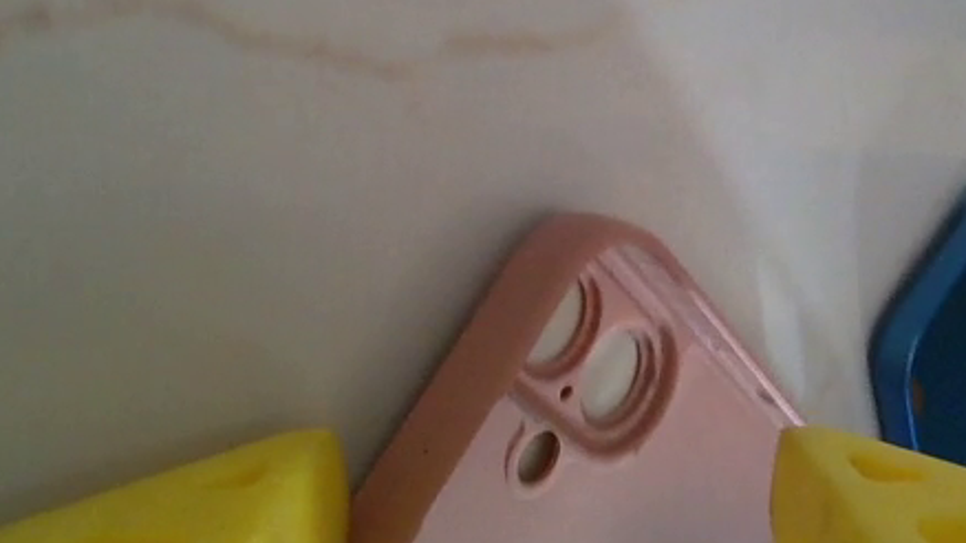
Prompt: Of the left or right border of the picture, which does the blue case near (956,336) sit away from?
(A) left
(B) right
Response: (A)

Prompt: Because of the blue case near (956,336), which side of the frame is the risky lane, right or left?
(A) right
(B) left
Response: (A)

